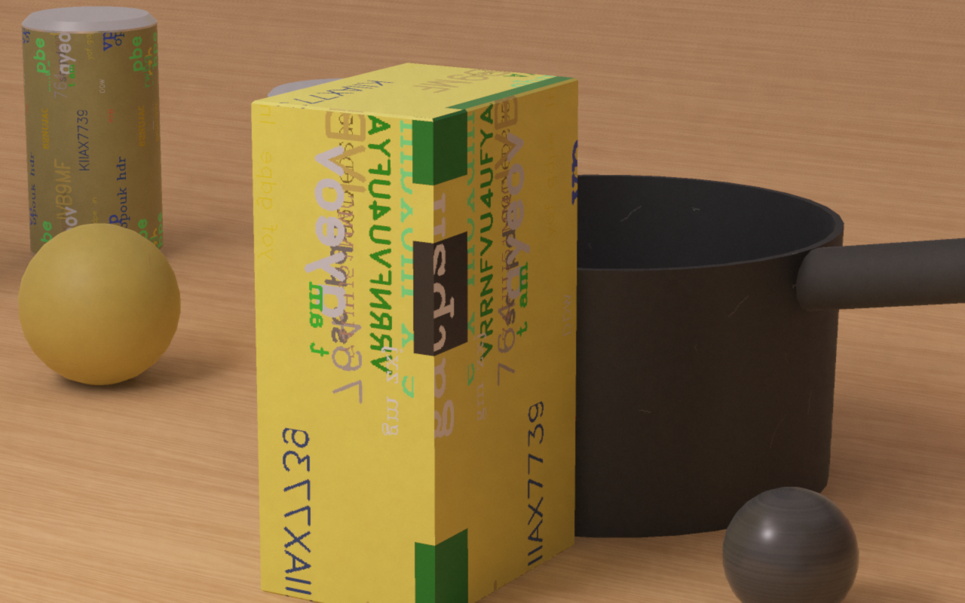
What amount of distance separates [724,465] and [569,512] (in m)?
0.059

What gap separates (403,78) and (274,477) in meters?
0.137

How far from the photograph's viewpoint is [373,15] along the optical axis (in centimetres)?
225.0

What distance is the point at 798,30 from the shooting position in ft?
7.097

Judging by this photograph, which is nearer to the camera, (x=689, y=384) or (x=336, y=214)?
(x=336, y=214)

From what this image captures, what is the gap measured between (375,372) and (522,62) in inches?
46.01

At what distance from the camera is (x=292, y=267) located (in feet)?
2.803

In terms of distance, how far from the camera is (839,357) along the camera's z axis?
1.178 metres

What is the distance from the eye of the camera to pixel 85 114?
1.320 m

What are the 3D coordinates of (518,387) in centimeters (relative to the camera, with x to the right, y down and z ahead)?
(1.2, 2.8, 88.4)

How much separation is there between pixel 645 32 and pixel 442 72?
1.261 metres

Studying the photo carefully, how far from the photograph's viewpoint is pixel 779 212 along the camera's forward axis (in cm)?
104.6

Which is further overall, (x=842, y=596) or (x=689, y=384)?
(x=689, y=384)

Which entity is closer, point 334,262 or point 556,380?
point 334,262

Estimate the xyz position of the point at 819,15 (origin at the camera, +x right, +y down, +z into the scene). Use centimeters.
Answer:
(27.7, -23.6, 225.0)

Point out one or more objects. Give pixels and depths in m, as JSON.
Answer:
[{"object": "can", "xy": [92, 120], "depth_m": 1.322}, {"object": "ball", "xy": [790, 549], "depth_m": 0.836}]

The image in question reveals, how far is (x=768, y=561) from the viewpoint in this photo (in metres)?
0.838

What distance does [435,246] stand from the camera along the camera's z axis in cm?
82.7
